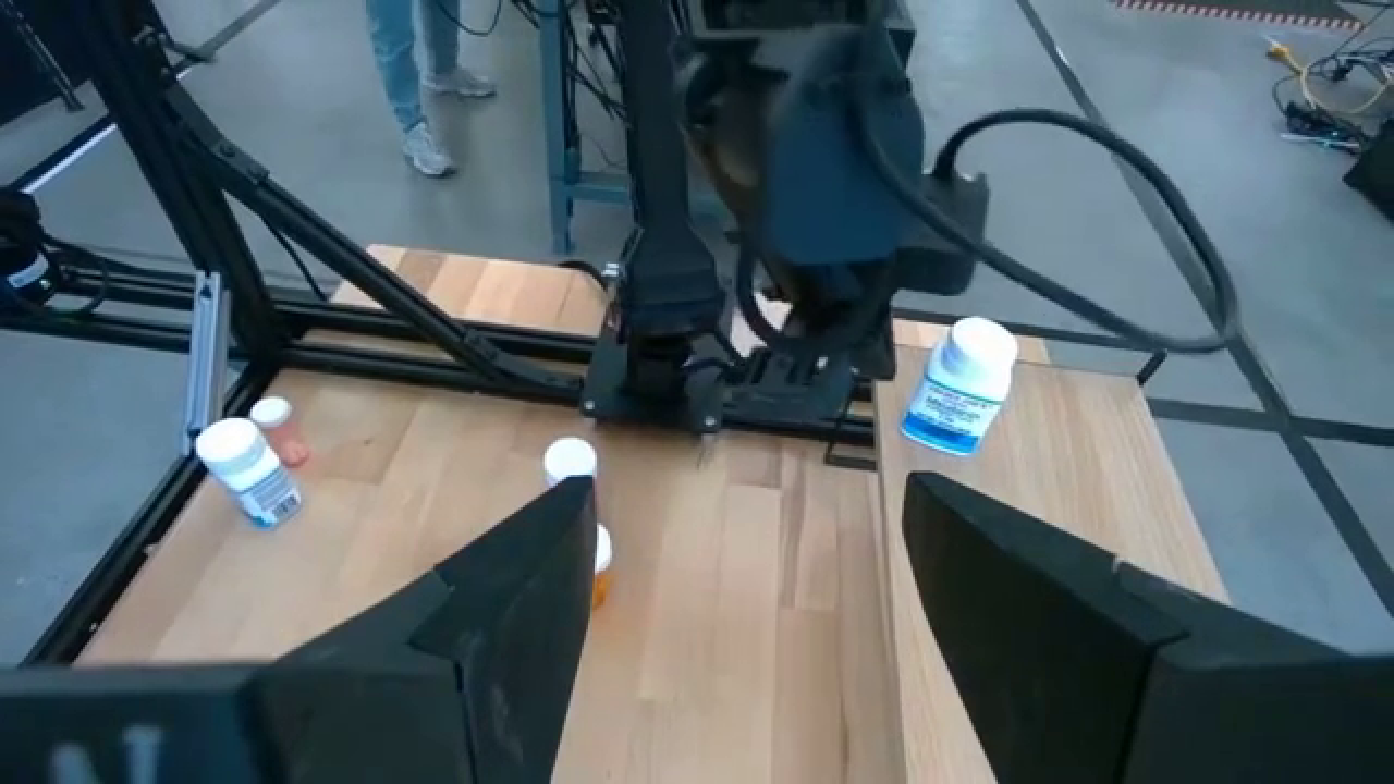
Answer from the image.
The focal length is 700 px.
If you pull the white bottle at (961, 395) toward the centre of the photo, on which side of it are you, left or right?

left

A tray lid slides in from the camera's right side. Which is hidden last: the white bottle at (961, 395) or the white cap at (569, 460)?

the white cap

